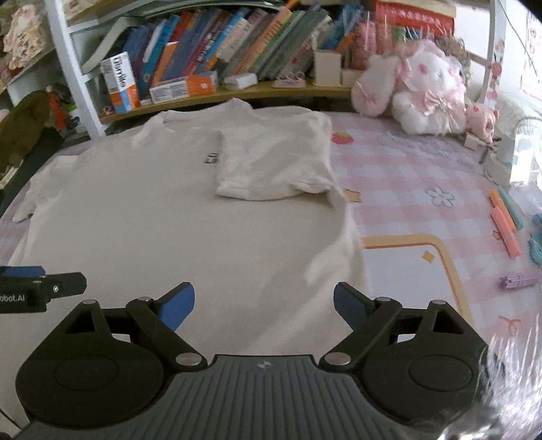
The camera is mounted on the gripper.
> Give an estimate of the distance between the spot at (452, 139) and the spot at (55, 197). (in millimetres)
Roughly 736 millimetres.
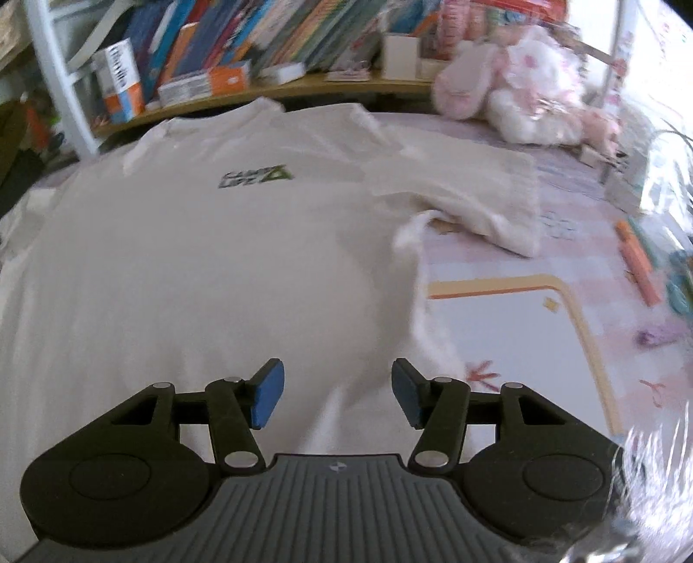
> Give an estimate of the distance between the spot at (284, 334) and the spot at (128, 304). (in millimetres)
Roughly 134 millimetres.
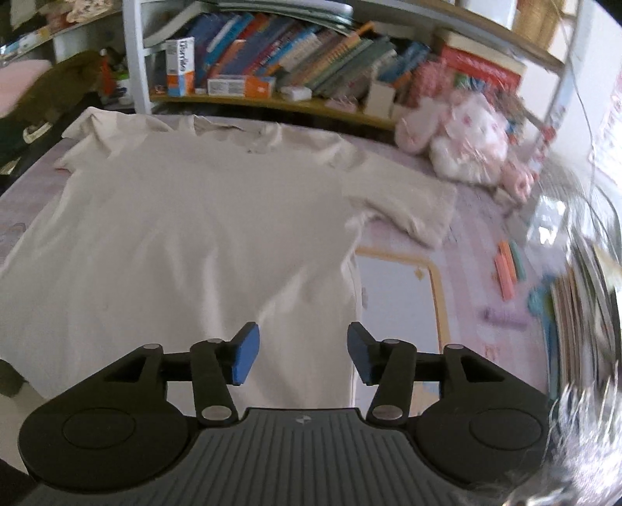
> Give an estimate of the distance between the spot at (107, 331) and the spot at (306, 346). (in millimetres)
Roughly 199 millimetres.
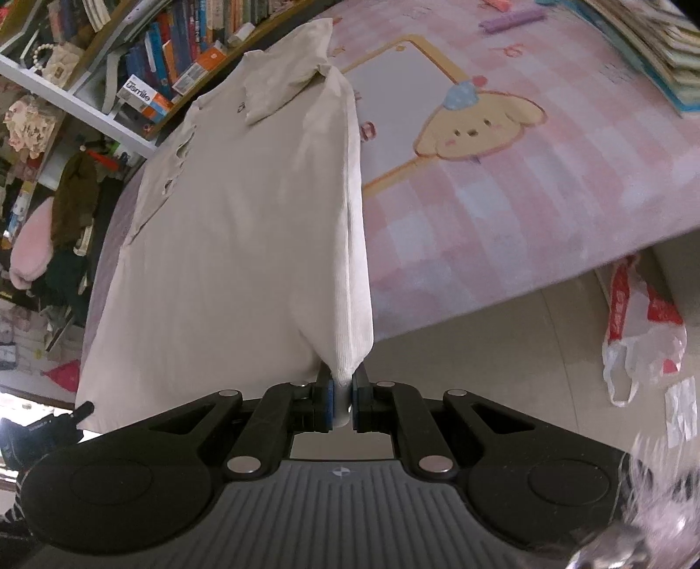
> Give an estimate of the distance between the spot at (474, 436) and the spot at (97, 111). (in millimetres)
Roughly 921 millimetres.
